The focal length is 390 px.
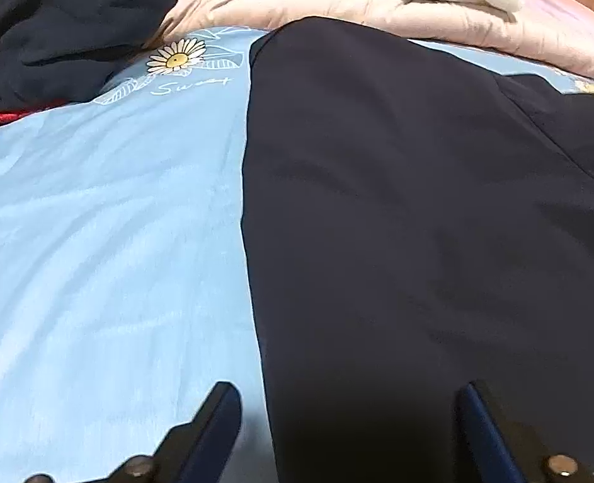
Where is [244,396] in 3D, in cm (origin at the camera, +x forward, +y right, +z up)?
(15.3, -2.4, -6.4)

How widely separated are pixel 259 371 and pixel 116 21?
0.467m

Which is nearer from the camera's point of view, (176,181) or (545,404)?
(545,404)

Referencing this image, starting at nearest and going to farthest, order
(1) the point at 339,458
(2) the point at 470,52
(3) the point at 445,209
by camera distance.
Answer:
(1) the point at 339,458 → (3) the point at 445,209 → (2) the point at 470,52

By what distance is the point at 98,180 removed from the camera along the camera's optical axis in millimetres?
261

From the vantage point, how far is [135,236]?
22.0cm

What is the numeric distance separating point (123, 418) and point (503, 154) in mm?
233

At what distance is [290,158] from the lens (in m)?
0.192

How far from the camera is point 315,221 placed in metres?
0.167

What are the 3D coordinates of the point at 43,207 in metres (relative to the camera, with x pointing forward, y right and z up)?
(0.251, -0.197, 0.032)

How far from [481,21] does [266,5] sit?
1.084ft

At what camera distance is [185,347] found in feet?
0.556

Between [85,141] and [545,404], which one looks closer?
[545,404]

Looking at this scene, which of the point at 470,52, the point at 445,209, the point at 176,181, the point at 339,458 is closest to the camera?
the point at 339,458

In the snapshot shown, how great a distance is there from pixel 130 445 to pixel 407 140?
0.656 feet

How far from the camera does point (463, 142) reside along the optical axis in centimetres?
19.5

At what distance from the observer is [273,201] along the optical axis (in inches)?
7.05

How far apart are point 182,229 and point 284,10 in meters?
0.446

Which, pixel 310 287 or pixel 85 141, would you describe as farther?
pixel 85 141

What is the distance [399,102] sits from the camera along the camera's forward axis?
20.8cm

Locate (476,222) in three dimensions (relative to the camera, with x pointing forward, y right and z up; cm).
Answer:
(17.0, 8.4, 1.1)

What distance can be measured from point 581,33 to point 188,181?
698mm

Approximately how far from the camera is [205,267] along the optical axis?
20.1 cm
